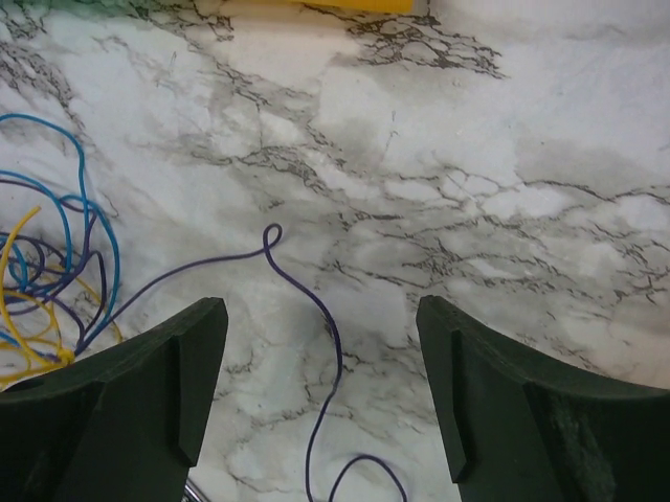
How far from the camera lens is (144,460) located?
8.8 cm

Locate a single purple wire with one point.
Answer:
[338, 362]

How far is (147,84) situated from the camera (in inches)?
7.80

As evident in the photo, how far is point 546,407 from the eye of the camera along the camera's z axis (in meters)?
0.06

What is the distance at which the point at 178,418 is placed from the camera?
106 millimetres

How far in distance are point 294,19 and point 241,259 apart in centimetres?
11.4

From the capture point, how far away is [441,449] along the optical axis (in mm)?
194

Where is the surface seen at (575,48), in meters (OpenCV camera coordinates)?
(0.098, -0.085, 0.168)

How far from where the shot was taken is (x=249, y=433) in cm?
20.8

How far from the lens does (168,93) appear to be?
0.20 metres

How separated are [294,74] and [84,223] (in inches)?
5.18

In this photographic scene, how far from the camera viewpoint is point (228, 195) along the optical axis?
0.20 m

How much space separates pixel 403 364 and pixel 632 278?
105 millimetres

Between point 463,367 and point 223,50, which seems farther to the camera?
point 223,50

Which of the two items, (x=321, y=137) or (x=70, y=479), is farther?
(x=321, y=137)

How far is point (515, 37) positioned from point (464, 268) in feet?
0.33

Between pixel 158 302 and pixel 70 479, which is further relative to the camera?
pixel 158 302

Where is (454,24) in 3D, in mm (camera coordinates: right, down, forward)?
(50, -98, 175)
